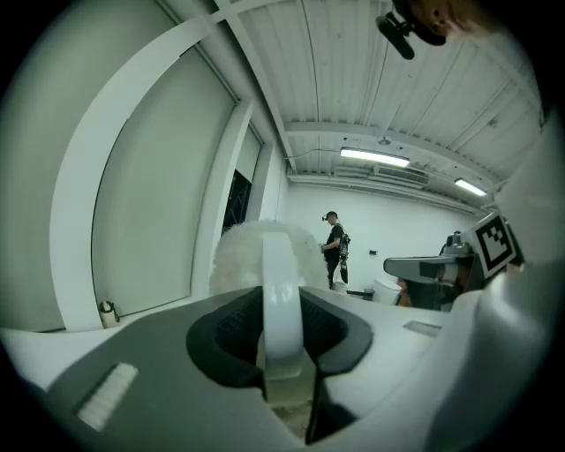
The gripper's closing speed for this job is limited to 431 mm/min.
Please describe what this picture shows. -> A wide-angle view from a gripper shows a white-walled room in which a person in dark clothing and a cap stands in the background, with a fluffy white object directly beyond the gripper.
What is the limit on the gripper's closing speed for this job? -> 431 mm/min
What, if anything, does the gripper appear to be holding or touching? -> Apparently a fluffy white object
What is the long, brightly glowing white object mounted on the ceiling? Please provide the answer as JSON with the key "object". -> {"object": "ceiling light"}
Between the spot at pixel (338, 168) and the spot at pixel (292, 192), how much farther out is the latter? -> Looks like 59 centimeters.
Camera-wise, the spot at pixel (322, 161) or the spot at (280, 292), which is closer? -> The spot at (280, 292) is closer.
